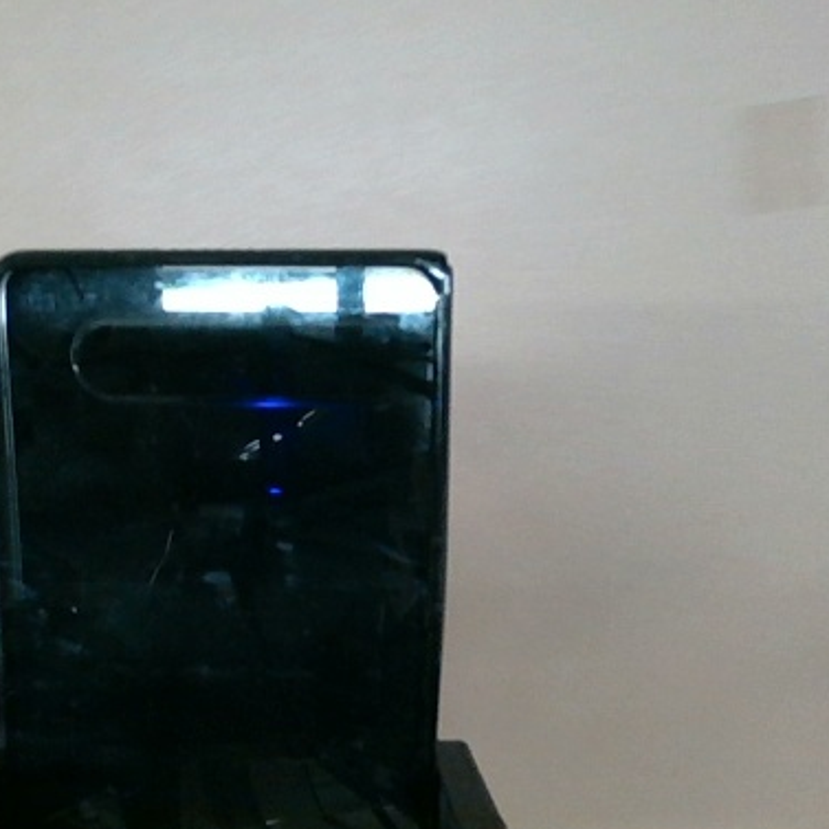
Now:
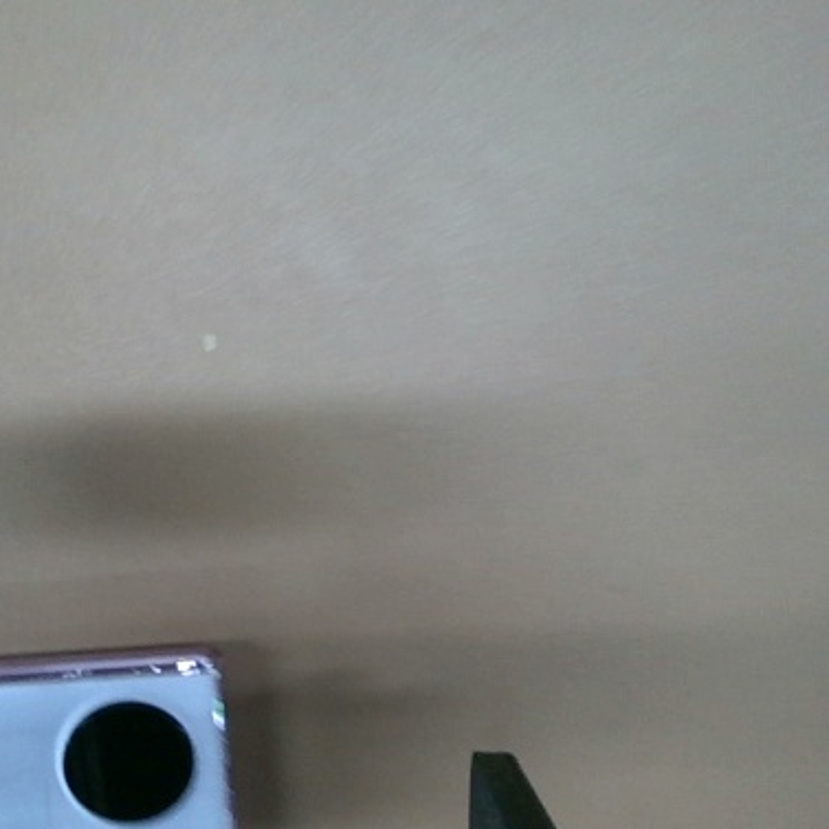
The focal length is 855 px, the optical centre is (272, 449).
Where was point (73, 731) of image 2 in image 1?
out of view
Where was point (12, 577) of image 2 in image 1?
out of view
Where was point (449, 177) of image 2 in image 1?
out of view
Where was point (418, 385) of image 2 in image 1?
out of view
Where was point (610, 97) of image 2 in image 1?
out of view
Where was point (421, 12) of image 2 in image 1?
out of view
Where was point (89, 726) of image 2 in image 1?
out of view
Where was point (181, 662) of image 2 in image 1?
out of view
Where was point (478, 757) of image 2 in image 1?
on the gripper
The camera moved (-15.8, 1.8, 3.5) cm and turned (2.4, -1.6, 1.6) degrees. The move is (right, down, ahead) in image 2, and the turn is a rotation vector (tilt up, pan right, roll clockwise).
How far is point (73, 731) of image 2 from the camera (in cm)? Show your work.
In image 1: out of view, so can't triangulate
Estimated depth ~ 20.4 cm
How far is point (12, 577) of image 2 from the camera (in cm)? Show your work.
In image 1: out of view, so can't triangulate
Estimated depth ~ 21.5 cm
